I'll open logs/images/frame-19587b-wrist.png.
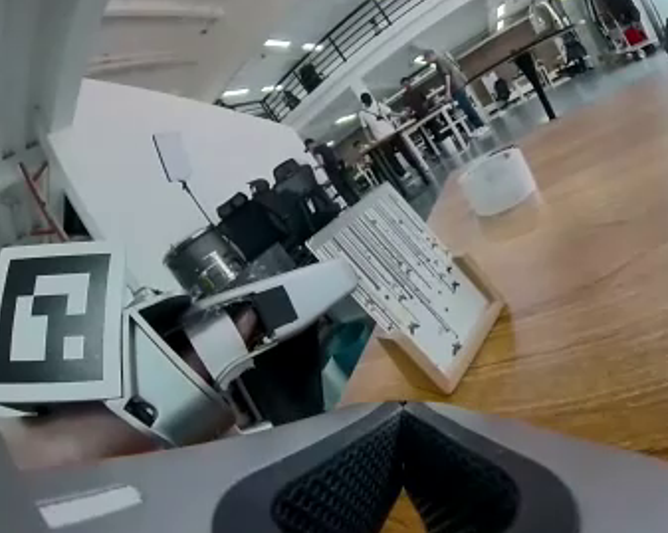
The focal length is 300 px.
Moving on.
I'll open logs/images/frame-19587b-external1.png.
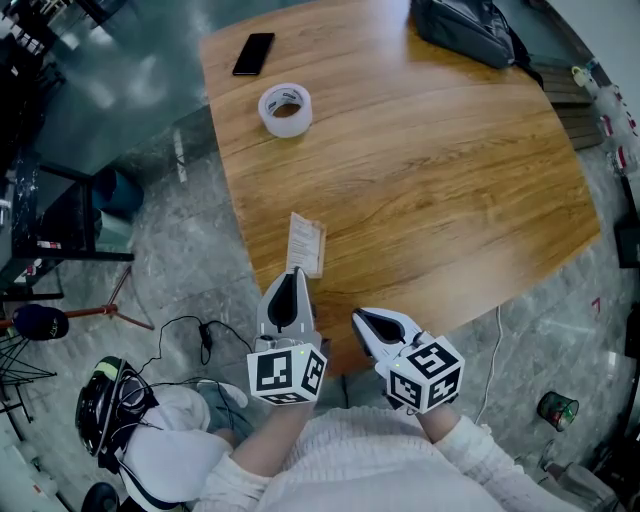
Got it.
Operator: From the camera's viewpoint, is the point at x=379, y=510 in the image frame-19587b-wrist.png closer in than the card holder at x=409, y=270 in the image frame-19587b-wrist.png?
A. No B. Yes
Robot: B
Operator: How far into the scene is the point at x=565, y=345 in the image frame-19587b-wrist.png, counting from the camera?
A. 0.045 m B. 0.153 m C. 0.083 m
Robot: B
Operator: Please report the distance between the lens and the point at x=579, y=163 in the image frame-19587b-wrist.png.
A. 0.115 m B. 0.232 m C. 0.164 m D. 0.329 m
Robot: D
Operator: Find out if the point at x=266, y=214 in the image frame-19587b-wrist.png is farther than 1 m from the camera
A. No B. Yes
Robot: B
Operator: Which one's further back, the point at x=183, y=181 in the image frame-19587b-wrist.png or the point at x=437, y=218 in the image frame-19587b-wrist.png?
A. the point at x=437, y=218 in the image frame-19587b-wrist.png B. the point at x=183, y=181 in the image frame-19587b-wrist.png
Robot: B
